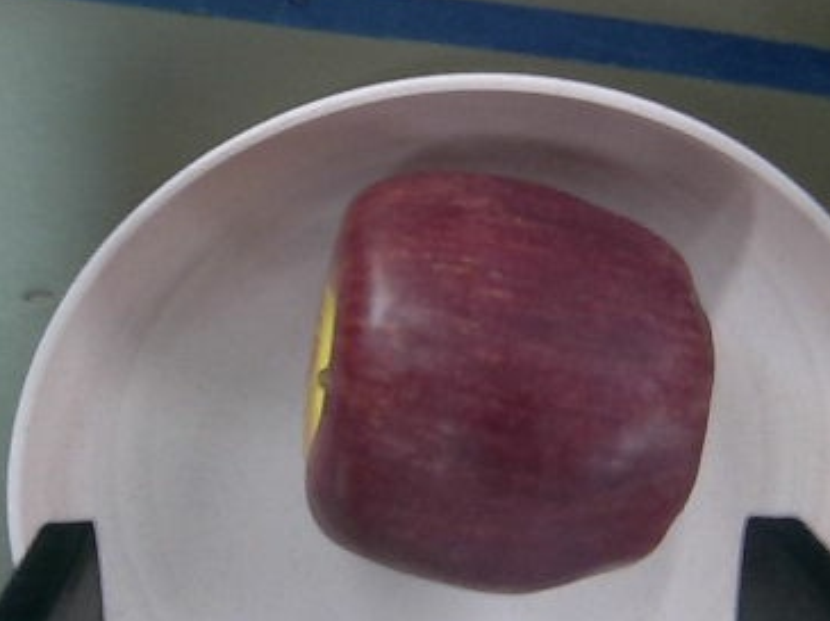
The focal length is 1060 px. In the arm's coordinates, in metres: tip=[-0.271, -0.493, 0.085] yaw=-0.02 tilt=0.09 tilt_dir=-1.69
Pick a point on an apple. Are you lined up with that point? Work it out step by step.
Apple: at (515, 365)
Where the gripper would land: (413, 515)
Gap right in the image ≈ 0.017 m
Gap up in the image ≈ 0.024 m
Image right, in the arm's axes = (cos(yaw), sin(yaw)) = (cos(-0.02), sin(-0.02)) = (1.000, -0.020)
Image up, in the arm's axes = (-sin(yaw), cos(yaw)) = (0.020, 1.000)
Move = gap right * image right + gap up * image up = 0.017 * (1.000, -0.020) + 0.024 * (0.020, 1.000) = (0.017, 0.024) m
Goal = tip + move = (-0.271, -0.493) + (0.017, 0.024) = (-0.254, -0.469) m
Distance to move = sqrt(0.017^2 + 0.024^2) = 0.029 m
Lined up (within 0.02 m)? 0.029 >= 0.02, so no
